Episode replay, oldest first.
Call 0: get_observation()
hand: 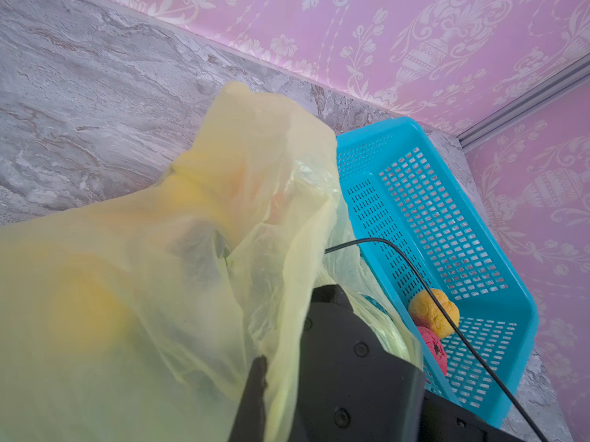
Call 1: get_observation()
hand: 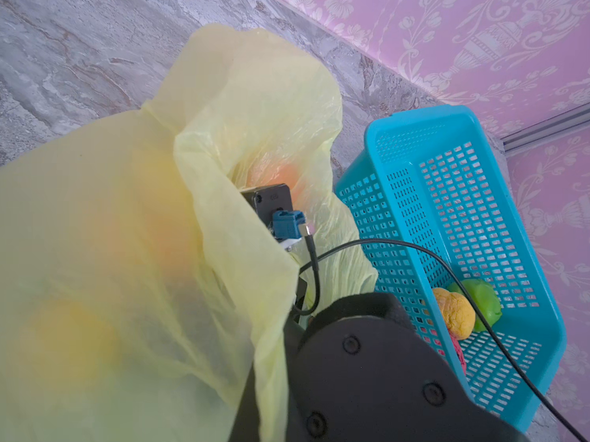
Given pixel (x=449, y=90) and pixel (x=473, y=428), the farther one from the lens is pixel (x=449, y=90).
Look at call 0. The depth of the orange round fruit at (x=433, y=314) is 402 millimetres.
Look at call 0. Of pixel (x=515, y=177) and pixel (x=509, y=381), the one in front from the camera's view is pixel (x=509, y=381).
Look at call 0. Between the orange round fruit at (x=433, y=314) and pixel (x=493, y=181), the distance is 535 millimetres.
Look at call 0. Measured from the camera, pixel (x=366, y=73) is 582 millimetres away.
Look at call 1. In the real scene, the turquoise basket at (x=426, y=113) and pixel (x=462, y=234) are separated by 218 millimetres, point to point.
